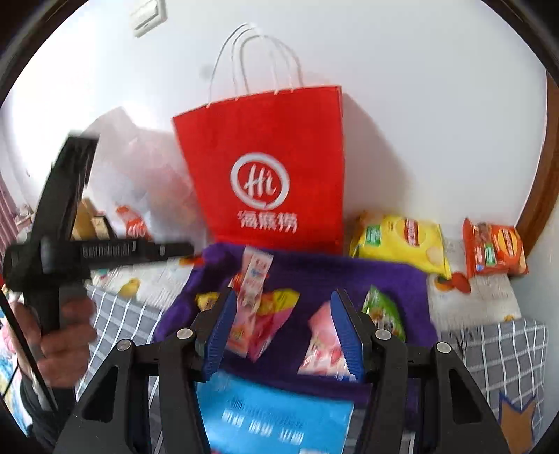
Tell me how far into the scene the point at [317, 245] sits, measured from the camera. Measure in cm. 32.6
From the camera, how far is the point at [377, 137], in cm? 29.3
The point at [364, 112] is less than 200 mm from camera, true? No.
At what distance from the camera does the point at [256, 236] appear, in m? 0.353
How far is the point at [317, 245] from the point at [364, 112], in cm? 22.2
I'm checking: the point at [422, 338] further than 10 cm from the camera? Yes.
